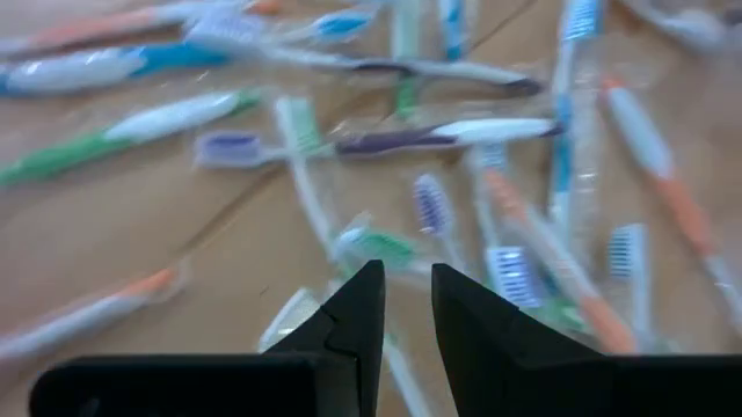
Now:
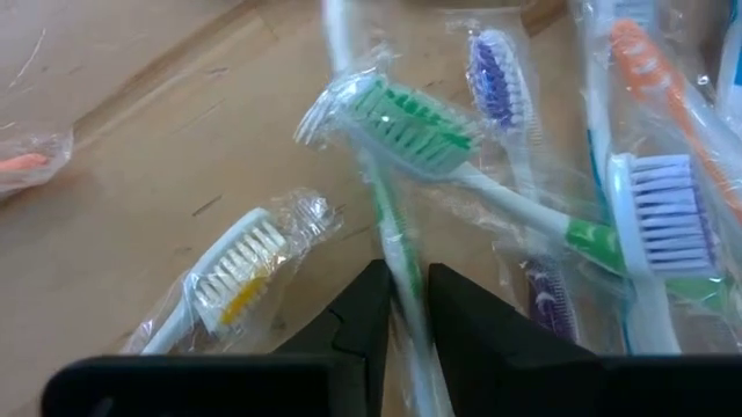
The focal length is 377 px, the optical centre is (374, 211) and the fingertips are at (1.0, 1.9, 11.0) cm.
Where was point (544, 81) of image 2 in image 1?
[454, 198]
